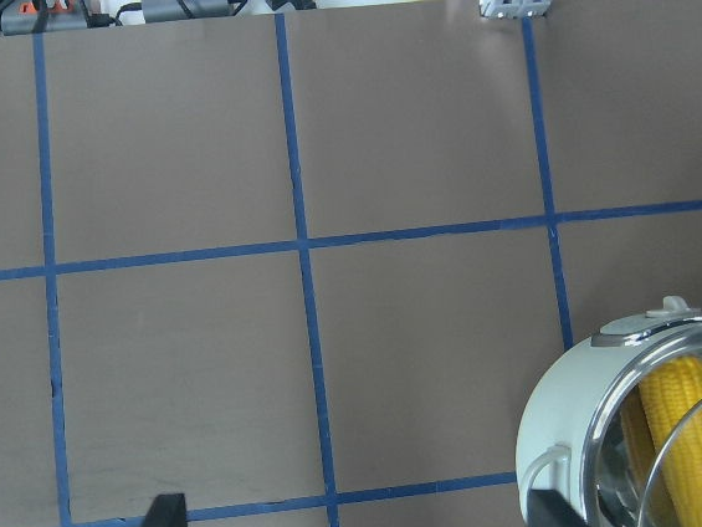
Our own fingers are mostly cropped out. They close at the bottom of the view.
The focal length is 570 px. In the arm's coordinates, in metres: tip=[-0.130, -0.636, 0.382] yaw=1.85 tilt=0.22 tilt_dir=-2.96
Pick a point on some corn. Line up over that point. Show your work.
Corn: pixel (670, 390)
Where the gripper would land: (313, 409)
Error right in the image ≈ 0.283 m
Error up in the image ≈ 0.018 m
Image right, in the arm's axes = (cos(yaw), sin(yaw)) = (cos(1.85), sin(1.85)) = (-0.276, 0.961)
Image up, in the arm's axes = (-sin(yaw), cos(yaw)) = (-0.961, -0.276)
Move = error right · image right + error up · image up = 0.283 · (-0.276, 0.961) + 0.018 · (-0.961, -0.276) = (-0.095, 0.267) m
New position = tip + move = (-0.130, -0.636) + (-0.095, 0.267) = (-0.225, -0.369) m
Distance to move = √((-0.095)² + 0.267²) = 0.283 m
Already lined up (within 0.02 m)? 0.283 ≥ 0.02, so no
